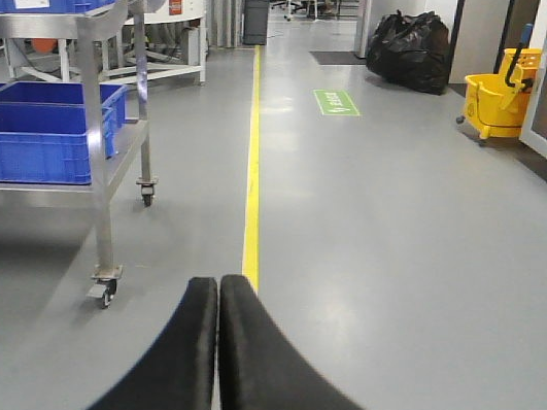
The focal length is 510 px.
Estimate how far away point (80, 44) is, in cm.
130.3
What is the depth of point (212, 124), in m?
3.411
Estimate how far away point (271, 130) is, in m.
3.316
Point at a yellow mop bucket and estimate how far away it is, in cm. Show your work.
Location: (494, 106)
Endpoints: (489, 138), (507, 48)
Size in pixels = √((507 − 489)² + (138 − 48)²) = 92 px
Physical size ≈ 51.6 cm
Distance from the camera = focal length × physical size ÷ size in pixels = 510 × 51.6 ÷ 92 = 286.0 cm
